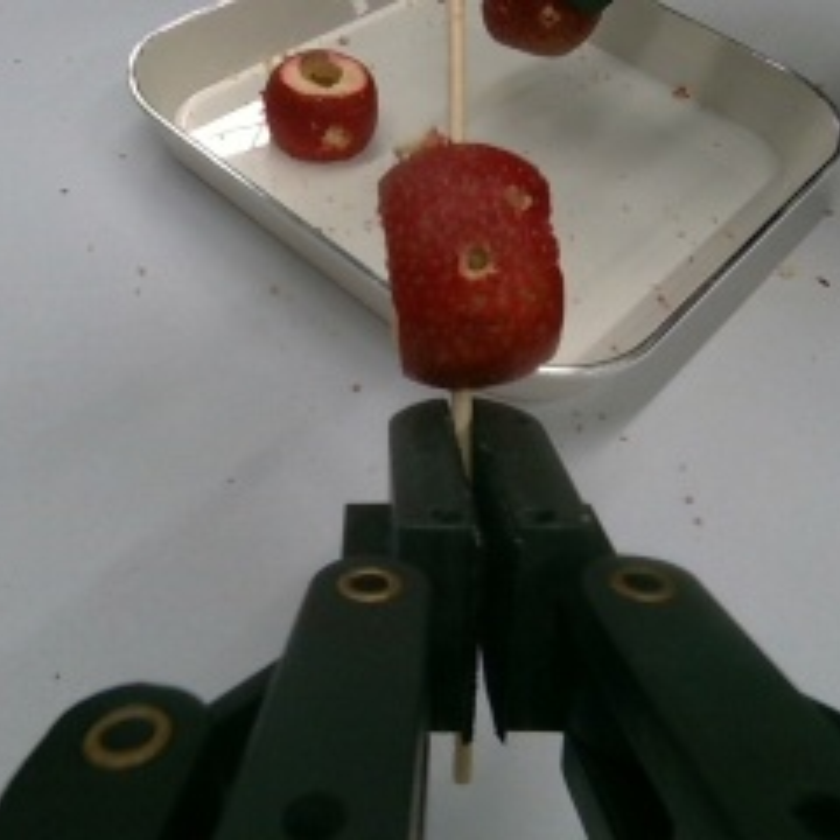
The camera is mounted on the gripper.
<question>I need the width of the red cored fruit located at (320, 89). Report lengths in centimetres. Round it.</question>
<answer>About 3 cm</answer>
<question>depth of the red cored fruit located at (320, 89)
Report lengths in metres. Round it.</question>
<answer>About 0.18 m</answer>
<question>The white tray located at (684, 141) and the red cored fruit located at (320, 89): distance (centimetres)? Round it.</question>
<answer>About 11 cm</answer>
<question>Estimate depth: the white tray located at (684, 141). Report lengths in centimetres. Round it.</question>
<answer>About 22 cm</answer>
